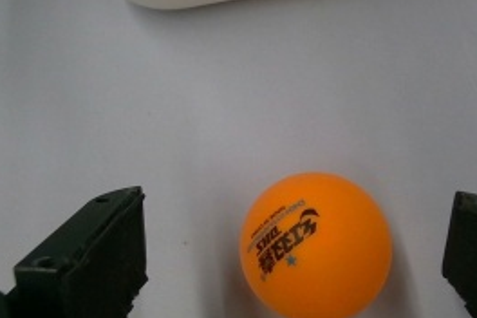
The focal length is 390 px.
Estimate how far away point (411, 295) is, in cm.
12.1
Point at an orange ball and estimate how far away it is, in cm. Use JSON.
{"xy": [317, 239], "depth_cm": 9.2}
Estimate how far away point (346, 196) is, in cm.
9.8
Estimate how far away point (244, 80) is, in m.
0.151
